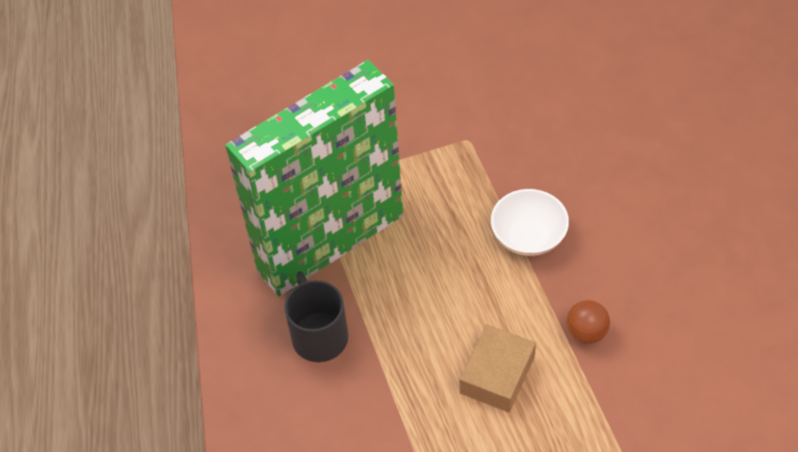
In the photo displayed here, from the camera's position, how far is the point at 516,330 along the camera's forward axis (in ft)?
5.549

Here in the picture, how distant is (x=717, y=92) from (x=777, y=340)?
1.393 feet

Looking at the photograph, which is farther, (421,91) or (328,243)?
(421,91)

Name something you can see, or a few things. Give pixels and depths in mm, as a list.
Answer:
- bowl (529, 221): 1785 mm
- box (319, 176): 1605 mm

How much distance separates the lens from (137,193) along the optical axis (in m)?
2.785

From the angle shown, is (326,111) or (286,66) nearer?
(326,111)

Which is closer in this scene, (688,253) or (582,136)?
(688,253)

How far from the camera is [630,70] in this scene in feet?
6.369

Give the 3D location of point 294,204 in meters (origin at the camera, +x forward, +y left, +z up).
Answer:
(1.612, 0.132, 0.027)

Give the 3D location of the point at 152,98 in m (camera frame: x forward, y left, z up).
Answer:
(2.939, 0.567, 0.294)

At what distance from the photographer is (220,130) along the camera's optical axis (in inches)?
75.21

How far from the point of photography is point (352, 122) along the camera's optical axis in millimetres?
1572

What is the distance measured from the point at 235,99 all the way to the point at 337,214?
0.351 meters

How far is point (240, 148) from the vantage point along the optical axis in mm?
1527

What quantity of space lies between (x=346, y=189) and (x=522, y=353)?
12.23 inches

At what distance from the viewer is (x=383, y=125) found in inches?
63.77

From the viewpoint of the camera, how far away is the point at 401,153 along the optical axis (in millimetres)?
1871

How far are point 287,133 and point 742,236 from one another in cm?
66.0
